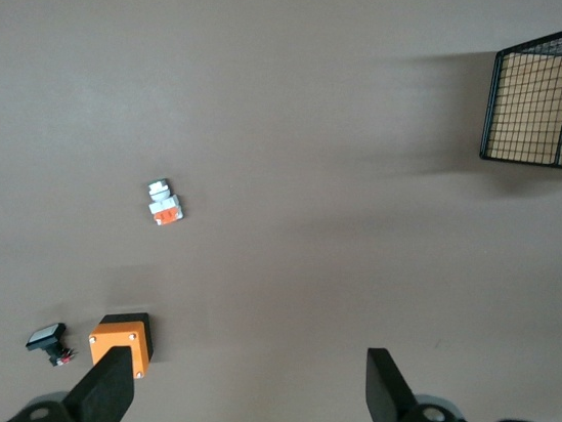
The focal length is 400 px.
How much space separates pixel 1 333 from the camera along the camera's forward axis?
617 millimetres

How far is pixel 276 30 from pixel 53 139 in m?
0.355

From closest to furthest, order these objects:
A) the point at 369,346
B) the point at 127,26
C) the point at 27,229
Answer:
the point at 127,26, the point at 27,229, the point at 369,346

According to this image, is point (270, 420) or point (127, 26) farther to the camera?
point (270, 420)

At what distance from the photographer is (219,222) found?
609 mm

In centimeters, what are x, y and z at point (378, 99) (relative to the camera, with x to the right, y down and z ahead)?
(14.3, -16.4, 59.2)

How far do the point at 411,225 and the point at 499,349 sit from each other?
0.292 meters

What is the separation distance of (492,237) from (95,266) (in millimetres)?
639

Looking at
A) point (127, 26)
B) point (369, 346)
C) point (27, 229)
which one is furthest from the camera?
point (369, 346)

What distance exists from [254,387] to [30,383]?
1.222 ft

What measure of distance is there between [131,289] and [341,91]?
0.442 meters

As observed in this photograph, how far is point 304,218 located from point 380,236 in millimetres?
126

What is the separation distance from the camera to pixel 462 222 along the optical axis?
2.108 feet

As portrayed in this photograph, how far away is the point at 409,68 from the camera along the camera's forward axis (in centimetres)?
58.6

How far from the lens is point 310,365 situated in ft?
2.211

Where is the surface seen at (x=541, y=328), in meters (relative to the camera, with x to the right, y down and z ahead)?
(0.458, 0.207, 0.696)

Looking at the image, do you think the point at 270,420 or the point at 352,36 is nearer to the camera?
the point at 352,36

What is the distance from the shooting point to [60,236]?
1.946ft

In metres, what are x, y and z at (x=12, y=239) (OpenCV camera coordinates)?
(-0.406, 0.043, 0.588)

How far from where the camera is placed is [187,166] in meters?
0.588

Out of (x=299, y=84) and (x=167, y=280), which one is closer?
(x=299, y=84)

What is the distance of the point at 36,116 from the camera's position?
55.5cm

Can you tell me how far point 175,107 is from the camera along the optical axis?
569mm
